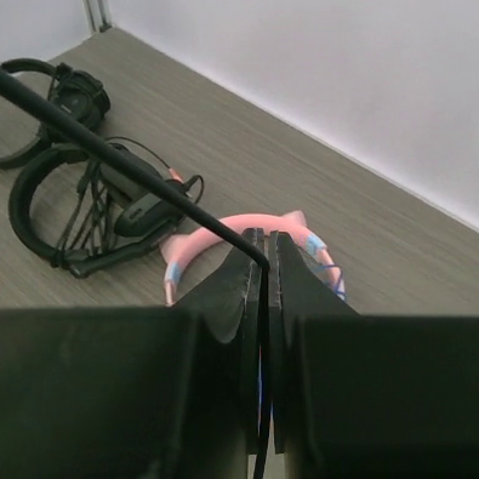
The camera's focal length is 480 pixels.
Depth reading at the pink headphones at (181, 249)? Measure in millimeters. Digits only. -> 500
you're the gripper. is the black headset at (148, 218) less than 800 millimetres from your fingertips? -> Yes.
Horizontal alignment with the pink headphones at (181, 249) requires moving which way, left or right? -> left
